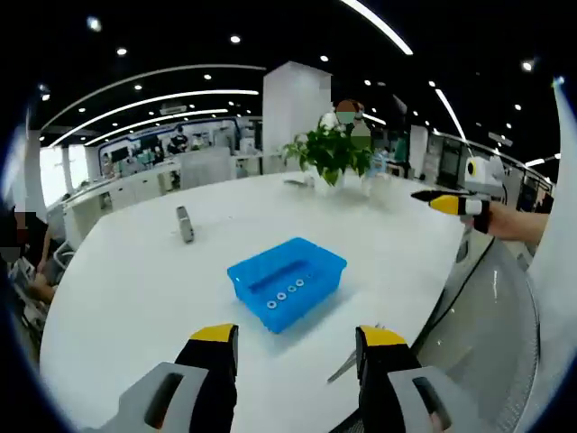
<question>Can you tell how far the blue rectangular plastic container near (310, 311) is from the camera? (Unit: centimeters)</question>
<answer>The blue rectangular plastic container near (310, 311) sits about 28.4 cm away.</answer>
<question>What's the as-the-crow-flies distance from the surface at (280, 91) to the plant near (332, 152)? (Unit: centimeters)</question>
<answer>They're about 289.6 cm apart.</answer>
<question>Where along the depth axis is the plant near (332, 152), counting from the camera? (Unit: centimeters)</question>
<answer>It's roughly 66.7 cm from the lens.</answer>
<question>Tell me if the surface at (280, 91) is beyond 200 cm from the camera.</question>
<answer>yep</answer>
